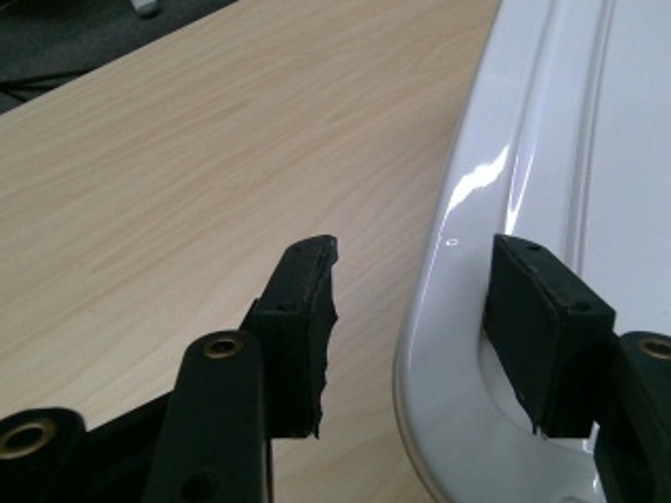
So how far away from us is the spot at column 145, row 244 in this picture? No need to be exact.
I'd say 29 centimeters.
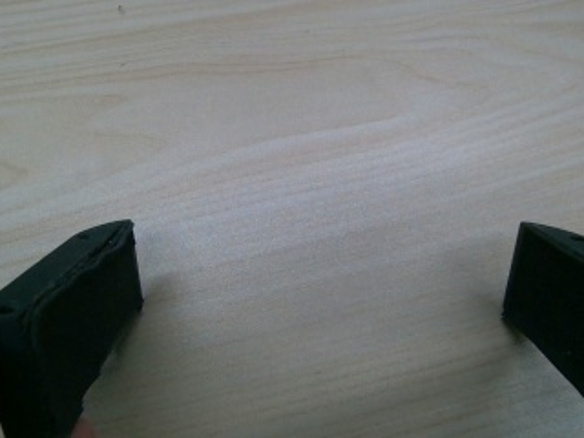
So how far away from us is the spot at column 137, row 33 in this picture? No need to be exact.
I'd say 15 centimeters.
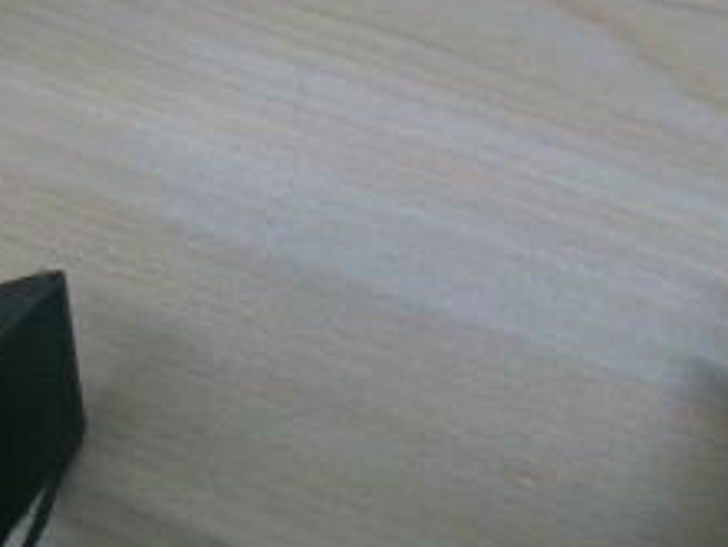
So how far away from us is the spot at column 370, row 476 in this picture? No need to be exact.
I'd say 10 centimeters.
